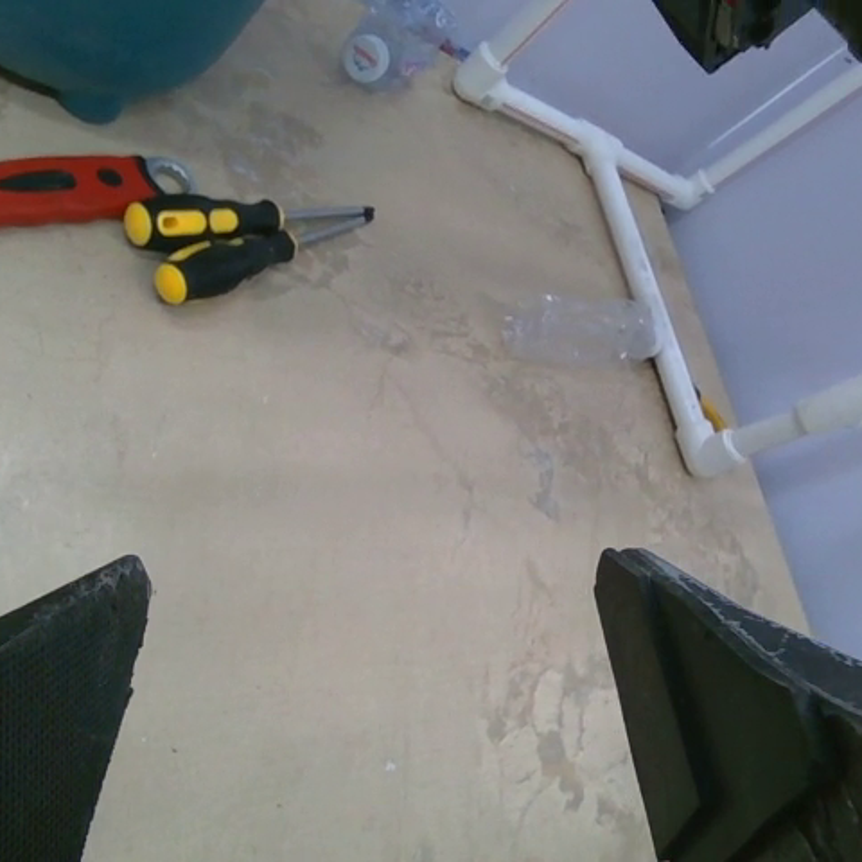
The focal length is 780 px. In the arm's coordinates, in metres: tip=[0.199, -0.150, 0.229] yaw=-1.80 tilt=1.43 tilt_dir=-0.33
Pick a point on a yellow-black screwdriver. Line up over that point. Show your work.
Yellow-black screwdriver: pixel (205, 270)
Going straight down, the gripper lands at: (45, 739)
Error right in the picture ≈ 0.013 m
Error up in the picture ≈ 0.230 m
Picture right, in the arm's axes = (cos(yaw), sin(yaw)) = (cos(-1.80), sin(-1.80)) = (-0.227, -0.974)
Picture up, in the arm's axes = (-sin(yaw), cos(yaw)) = (0.974, -0.227)
Move = error right × picture right + error up × picture up = 0.013 × (-0.227, -0.974) + 0.230 × (0.974, -0.227) = (0.221, -0.065) m
New position = tip + move = (0.199, -0.150) + (0.221, -0.065) = (0.420, -0.215) m
Length of the move = √(0.221² + (-0.065)²) = 0.230 m
Lined up before moving (within 0.02 m)? 0.230 ≥ 0.02, so no
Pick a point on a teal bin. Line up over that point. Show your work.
Teal bin: pixel (110, 52)
Going straight down, the gripper lands at: (45, 739)
Error right in the picture ≈ -0.066 m (as if seen from straight overhead; perspective puts the point's pixel right of the landing spot)
Error up in the picture ≈ 0.310 m
Picture right, in the arm's axes = (cos(yaw), sin(yaw)) = (cos(-1.80), sin(-1.80)) = (-0.227, -0.974)
Picture up, in the arm's axes = (-sin(yaw), cos(yaw)) = (0.974, -0.227)
Move = error right × picture right + error up × picture up = -0.066 × (-0.227, -0.974) + 0.310 × (0.974, -0.227) = (0.317, -0.006) m
New position = tip + move = (0.199, -0.150) + (0.317, -0.006) = (0.516, -0.156) m
Length of the move = √(0.317² + (-0.006)²) = 0.317 m
Lined up before moving (within 0.02 m)? 0.317 ≥ 0.02, so no
